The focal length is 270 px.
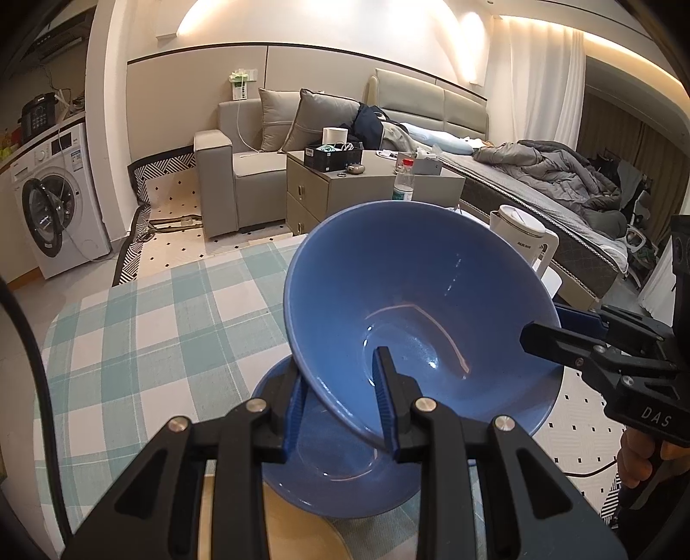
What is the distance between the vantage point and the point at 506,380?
0.457 ft

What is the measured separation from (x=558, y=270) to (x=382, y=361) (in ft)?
4.949

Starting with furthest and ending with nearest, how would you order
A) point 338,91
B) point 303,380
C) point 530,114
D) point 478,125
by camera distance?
point 478,125 > point 530,114 > point 338,91 > point 303,380

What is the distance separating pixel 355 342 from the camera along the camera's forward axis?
17.0cm

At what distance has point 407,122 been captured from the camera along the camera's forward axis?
2.034 meters

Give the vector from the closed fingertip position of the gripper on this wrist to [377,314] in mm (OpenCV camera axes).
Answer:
(25, -14, 59)

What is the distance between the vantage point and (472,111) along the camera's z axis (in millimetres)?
2373

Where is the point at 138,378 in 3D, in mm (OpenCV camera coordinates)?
(-284, 129, 268)

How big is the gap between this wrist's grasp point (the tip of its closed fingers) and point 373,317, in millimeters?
62

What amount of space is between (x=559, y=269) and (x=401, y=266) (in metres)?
1.426

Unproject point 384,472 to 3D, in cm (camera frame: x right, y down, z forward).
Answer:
(4.0, 17.9, 20.5)

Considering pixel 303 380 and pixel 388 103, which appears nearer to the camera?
pixel 303 380

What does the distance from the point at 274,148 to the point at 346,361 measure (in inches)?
69.99

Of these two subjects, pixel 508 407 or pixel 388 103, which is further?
pixel 388 103

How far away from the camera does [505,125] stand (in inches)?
93.31

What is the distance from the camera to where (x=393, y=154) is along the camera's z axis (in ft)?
3.848

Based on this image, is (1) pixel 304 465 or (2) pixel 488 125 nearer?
(1) pixel 304 465

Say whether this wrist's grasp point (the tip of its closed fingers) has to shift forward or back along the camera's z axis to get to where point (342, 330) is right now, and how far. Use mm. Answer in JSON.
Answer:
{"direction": "forward", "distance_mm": 31}

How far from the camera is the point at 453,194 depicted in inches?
43.36

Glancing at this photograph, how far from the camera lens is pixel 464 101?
223.9cm

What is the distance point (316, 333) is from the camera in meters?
0.133

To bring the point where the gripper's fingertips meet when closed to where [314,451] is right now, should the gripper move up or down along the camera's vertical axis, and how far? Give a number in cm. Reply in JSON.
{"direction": "down", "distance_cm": 13.2}

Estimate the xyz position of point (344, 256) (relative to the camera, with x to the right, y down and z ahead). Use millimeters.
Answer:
(1, -19, 168)

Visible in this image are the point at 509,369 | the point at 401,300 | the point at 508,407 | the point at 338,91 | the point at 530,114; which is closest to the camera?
the point at 508,407

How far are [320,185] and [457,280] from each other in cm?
76.5

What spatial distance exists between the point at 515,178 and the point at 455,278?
2.145m

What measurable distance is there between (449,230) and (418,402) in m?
0.144
